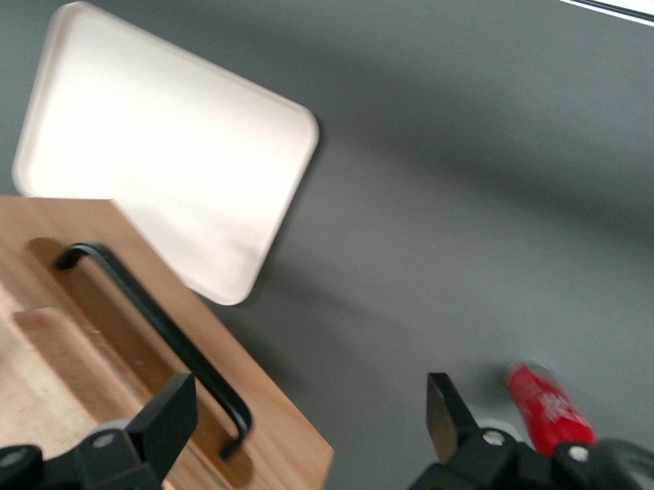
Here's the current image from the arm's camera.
[request] Would you say the red bottle at column 547, row 409 sits under 20 cm away from the camera?
[reply] no
[request] Would you say the spot at column 358, row 162 sits under 100 cm away from the camera?
[reply] yes
[request] Would you say the spot at column 132, row 164 sits under 40 cm away from the camera?
[reply] no
[request] Would you say the spot at column 505, row 320 sits under 80 cm away from the camera?
[reply] yes
